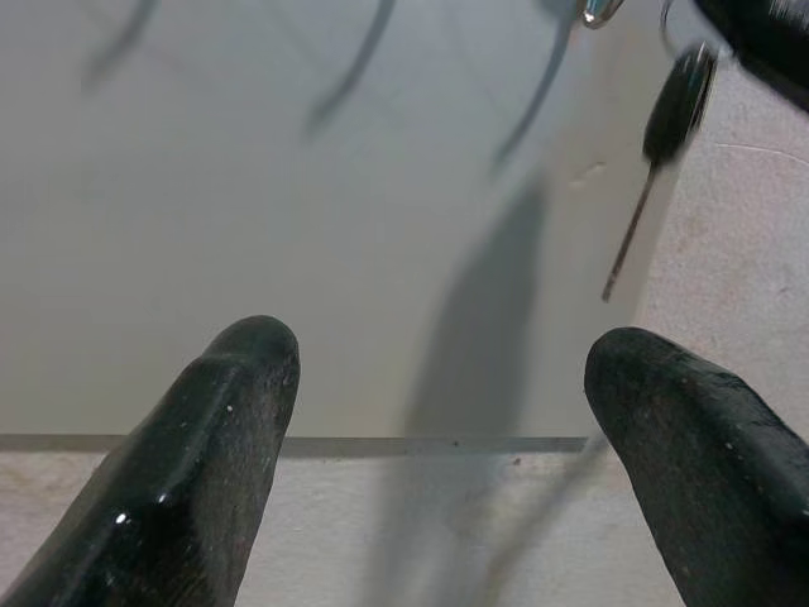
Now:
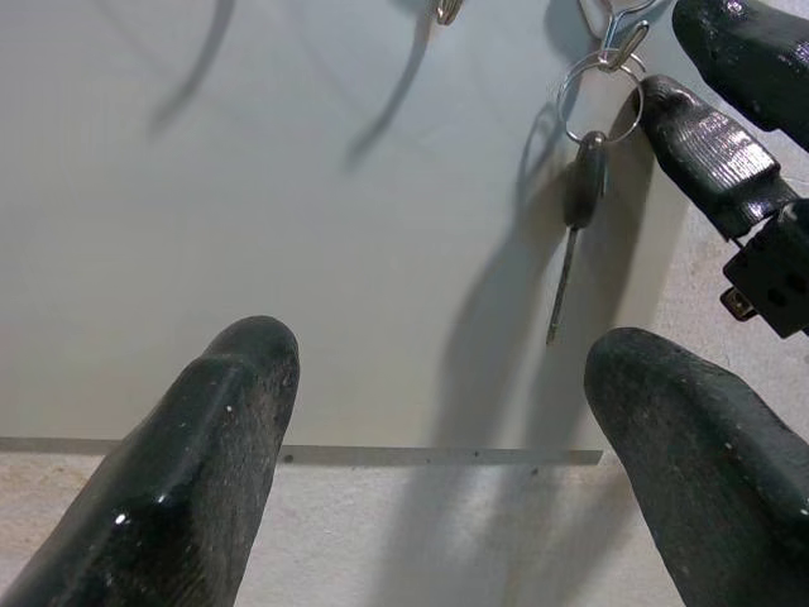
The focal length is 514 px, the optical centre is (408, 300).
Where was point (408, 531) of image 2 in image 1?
[384, 527]
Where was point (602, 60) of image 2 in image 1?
[589, 16]
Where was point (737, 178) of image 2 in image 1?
moved
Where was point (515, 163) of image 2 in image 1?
[494, 130]
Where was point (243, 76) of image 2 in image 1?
[191, 27]
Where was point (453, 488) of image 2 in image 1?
[431, 481]
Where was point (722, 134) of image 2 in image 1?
moved
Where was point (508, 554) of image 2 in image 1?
[490, 548]
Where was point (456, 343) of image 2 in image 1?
[433, 326]
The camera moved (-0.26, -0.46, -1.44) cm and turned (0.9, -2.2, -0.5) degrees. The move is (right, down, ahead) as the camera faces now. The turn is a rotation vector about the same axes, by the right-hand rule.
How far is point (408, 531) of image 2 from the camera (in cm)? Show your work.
In image 1: (384, 527)
Lens distortion: small
Corrected for the turn = (384, 527) rotated by (-0.9, 2.2, 0.5) degrees = (402, 536)
Shift in x = 402 − 408 = -6 px, too small to triangulate
Estimated depth ≈ 22.8 cm
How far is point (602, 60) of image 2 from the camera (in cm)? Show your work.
In image 1: (589, 16)
Lens distortion: small
Corrected for the turn = (589, 16) rotated by (-0.9, 2.2, 0.5) degrees = (612, 24)
Shift in y = 24 − 60 = -36 px
Pixels from centre = 24 − 300 = -276 px
Depth = (focal length × move down − pixels from centre × move ahead) ÷ shift = (514 × (-0.46) − (-276) × (-1.44)) ÷ (-36) = (-236.44 − 397.44) ÷ (-36) = -633.88 ÷ (-36) = 17.6 cm
